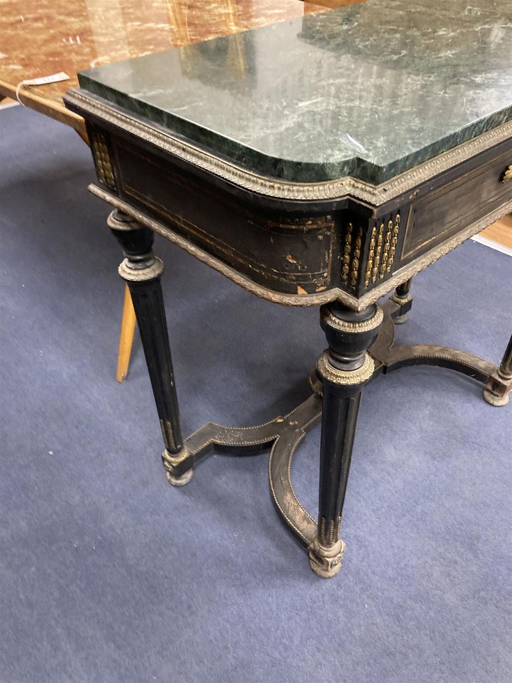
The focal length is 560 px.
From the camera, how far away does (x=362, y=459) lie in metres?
1.27

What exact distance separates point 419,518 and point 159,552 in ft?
1.76

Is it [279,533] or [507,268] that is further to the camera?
[507,268]

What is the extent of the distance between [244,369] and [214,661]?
722 mm

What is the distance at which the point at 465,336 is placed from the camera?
1.56 meters

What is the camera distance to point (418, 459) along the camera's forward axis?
1.26 meters

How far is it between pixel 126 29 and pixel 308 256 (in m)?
1.16

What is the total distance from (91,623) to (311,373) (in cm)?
72

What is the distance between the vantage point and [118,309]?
68.2 inches

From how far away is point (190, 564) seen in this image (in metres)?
1.10

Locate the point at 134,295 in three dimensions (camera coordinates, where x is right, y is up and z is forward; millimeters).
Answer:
(-205, 78, 938)

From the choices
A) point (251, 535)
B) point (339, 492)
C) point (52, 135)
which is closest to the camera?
point (339, 492)

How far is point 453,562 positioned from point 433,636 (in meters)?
0.15

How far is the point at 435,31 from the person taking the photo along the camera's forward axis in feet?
2.86

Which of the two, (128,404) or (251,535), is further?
(128,404)

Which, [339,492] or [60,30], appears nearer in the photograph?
[339,492]

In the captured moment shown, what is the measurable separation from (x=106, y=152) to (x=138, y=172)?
70mm

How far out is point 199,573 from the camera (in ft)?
3.55

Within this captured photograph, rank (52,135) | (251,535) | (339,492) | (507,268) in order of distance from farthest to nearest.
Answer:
(52,135)
(507,268)
(251,535)
(339,492)

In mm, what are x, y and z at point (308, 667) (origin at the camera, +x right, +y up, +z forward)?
(89, -558, 952)

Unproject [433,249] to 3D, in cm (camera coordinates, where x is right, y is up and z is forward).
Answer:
(22, 11, 70)

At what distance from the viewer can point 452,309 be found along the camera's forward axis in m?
1.66

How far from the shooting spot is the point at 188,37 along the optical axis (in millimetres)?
1350
